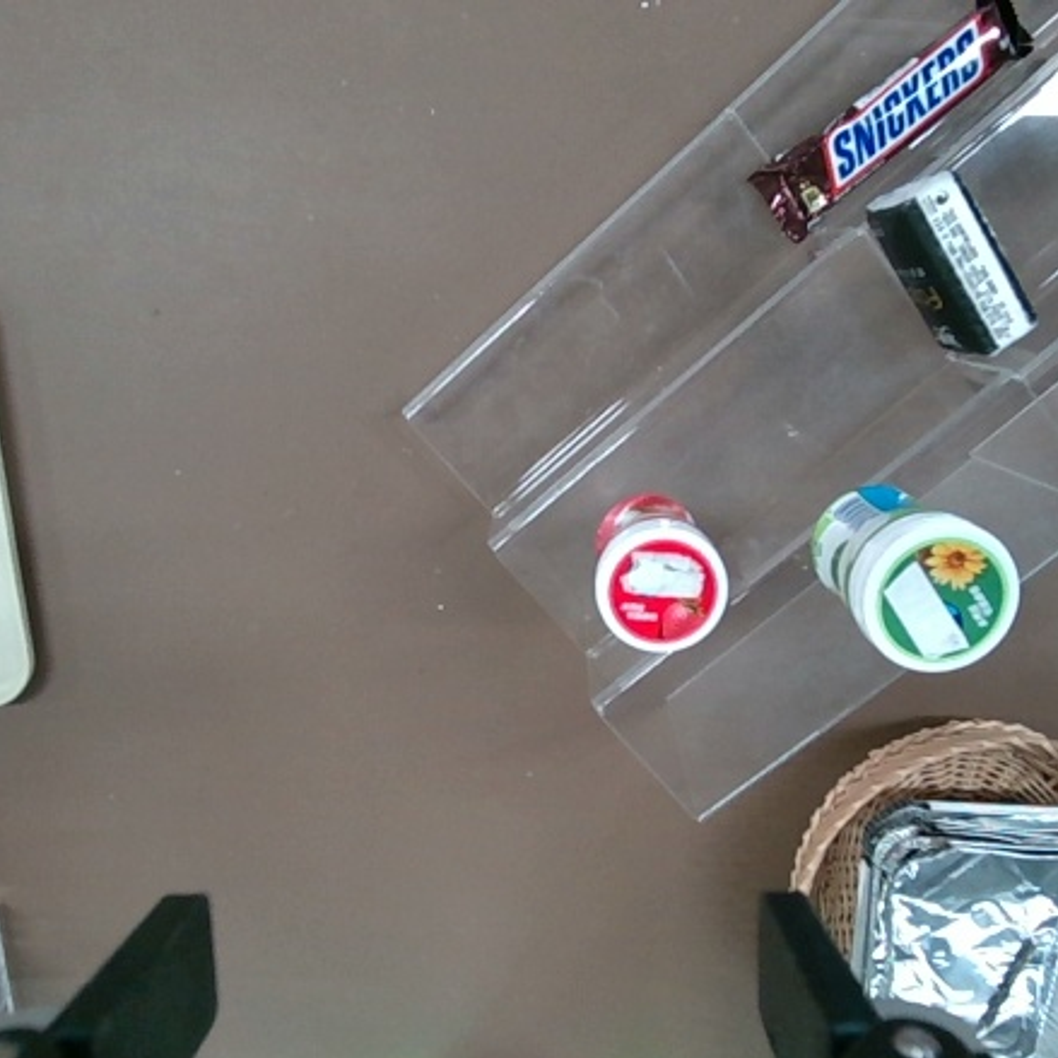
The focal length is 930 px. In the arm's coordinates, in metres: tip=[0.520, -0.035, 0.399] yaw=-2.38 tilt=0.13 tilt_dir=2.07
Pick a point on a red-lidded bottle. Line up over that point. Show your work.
Red-lidded bottle: at (661, 572)
Spot straight below the gripper: (552, 522)
Offset right in the picture ~ 0.047 m
Offset up in the picture ~ -0.004 m
Picture right, in the arm's axes = (cos(yaw), sin(yaw)) = (cos(-2.38), sin(-2.38)) = (-0.724, -0.690)
Picture up, in the arm's axes = (-sin(yaw), cos(yaw)) = (0.690, -0.724)
Move = offset right * picture right + offset up * picture up = 0.047 * (-0.724, -0.690) + (-0.004) * (0.690, -0.724) = (-0.037, -0.030) m
New position = tip + move = (0.520, -0.035) + (-0.037, -0.030) = (0.483, -0.065) m
Length of the move = sqrt((-0.037)**2 + (-0.030)**2) = 0.048 m
Lined up before the move (within 0.02 m)? 0.048 >= 0.02, so no
